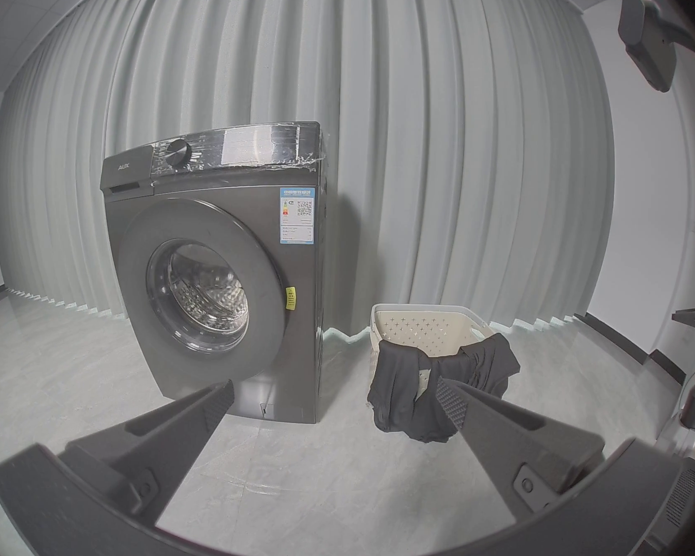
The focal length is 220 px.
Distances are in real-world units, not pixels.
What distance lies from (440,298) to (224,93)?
143.1 cm

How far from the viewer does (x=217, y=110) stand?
70.6cm

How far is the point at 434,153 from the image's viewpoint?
0.893 m

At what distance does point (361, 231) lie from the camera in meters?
0.923

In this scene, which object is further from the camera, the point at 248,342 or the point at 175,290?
the point at 175,290

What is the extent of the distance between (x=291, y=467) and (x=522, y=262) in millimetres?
1479

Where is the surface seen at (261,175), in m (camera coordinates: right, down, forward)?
(-0.160, -0.194, 0.364)

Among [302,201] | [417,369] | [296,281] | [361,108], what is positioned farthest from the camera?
[361,108]

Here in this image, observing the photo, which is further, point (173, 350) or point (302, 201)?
point (173, 350)

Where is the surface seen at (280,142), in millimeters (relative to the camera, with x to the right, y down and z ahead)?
(-120, -249, 345)

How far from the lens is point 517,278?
1.132 m

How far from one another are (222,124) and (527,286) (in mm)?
1821

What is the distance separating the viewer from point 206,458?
446mm

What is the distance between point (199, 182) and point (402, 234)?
827mm

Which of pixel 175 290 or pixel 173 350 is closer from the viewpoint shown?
pixel 173 350

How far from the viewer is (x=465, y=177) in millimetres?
948

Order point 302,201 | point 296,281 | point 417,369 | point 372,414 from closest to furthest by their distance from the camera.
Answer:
point 302,201, point 296,281, point 417,369, point 372,414

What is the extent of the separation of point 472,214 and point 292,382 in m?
1.067

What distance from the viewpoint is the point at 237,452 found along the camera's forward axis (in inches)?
19.43

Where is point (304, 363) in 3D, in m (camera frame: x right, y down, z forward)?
(-0.107, 0.216, 0.520)

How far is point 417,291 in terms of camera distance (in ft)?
3.678

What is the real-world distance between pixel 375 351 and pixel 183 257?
0.592m

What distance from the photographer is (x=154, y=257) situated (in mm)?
400
